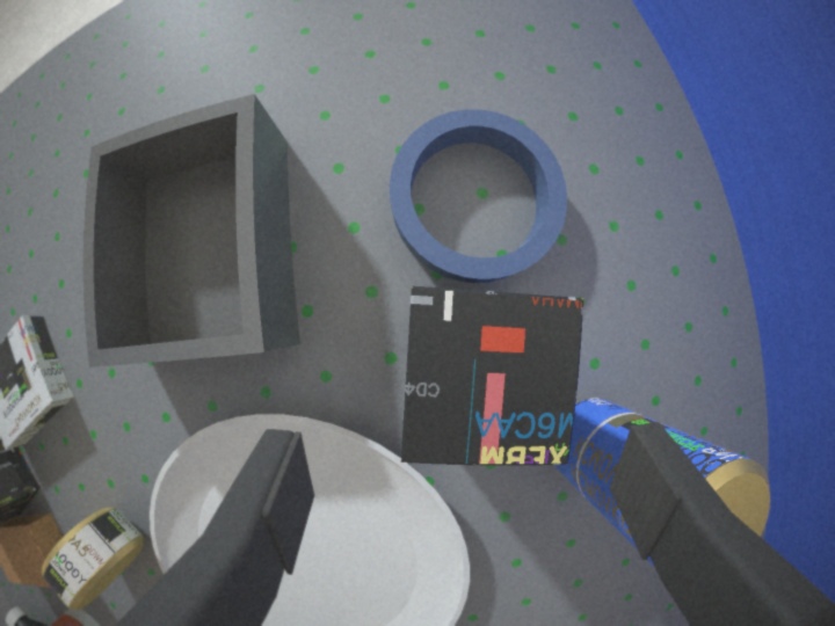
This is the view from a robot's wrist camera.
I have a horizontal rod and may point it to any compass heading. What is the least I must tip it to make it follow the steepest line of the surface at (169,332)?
0°
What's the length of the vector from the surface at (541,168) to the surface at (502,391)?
15.2cm
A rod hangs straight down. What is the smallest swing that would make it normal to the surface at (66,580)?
17°
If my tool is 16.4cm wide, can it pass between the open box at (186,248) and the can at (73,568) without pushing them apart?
no
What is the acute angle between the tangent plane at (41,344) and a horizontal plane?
90°
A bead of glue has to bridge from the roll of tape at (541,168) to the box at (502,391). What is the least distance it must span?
1.4cm
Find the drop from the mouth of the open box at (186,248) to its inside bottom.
5.1cm
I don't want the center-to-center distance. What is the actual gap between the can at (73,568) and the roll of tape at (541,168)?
26.2cm
